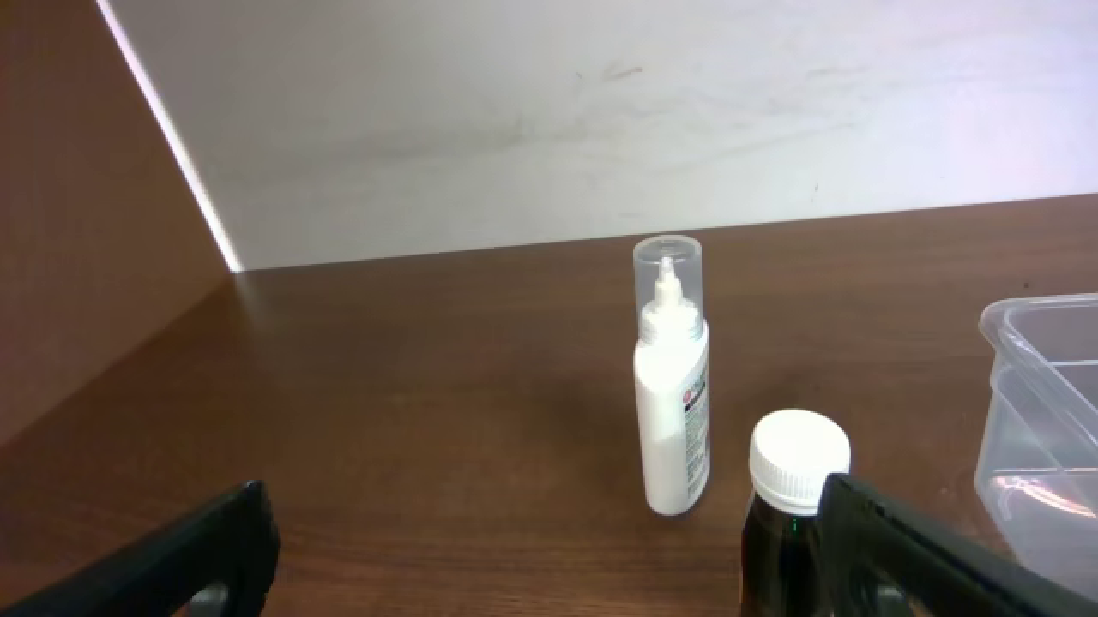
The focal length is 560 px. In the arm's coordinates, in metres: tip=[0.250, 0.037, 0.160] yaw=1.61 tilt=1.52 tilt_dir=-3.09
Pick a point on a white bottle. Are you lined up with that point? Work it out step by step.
White bottle: pixel (673, 345)
Spot straight below the gripper: below the image
Error right in the image ≈ 0.044 m
Error up in the image ≈ 0.139 m
Image right, in the arm's axes = (cos(yaw), sin(yaw)) = (cos(1.61), sin(1.61)) = (-0.039, 0.999)
Image up, in the arm's axes = (-sin(yaw), cos(yaw)) = (-0.999, -0.039)
Move = error right × image right + error up × image up = 0.044 × (-0.039, 0.999) + 0.139 × (-0.999, -0.039) = (-0.141, 0.039) m
New position = tip + move = (0.250, 0.037) + (-0.141, 0.039) = (0.109, 0.076) m
Distance to move = √((-0.141)² + 0.039²) = 0.146 m
Lined up (within 0.02 m)? 0.146 ≥ 0.02, so no
